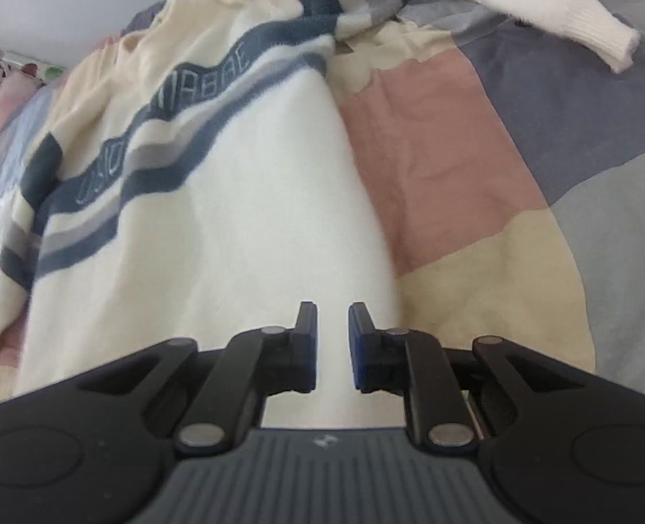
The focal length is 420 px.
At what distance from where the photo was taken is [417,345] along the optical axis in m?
0.10

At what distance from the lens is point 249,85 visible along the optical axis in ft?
1.14

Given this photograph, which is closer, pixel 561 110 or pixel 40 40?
pixel 561 110

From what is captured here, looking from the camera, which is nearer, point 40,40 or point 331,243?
point 331,243

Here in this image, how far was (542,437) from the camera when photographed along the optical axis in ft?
0.18

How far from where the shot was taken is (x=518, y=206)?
0.25 metres

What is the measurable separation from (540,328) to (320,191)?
156 millimetres

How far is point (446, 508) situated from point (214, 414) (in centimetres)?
3.9

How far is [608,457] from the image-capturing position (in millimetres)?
48

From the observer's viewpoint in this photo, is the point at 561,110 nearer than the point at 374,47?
Yes

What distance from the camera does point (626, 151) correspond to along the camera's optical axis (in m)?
0.22

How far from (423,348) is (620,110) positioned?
0.837ft

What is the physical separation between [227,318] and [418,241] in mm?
139

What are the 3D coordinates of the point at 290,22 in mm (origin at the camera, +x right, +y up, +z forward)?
(-33, 232, 374)

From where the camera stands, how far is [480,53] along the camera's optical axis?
30.6cm

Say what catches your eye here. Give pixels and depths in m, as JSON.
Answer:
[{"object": "sweater", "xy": [229, 212], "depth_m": 0.322}, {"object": "patchwork cover", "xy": [608, 154], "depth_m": 0.225}]

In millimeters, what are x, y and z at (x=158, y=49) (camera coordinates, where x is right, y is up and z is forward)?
(-220, 276, 490)

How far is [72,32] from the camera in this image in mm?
1632
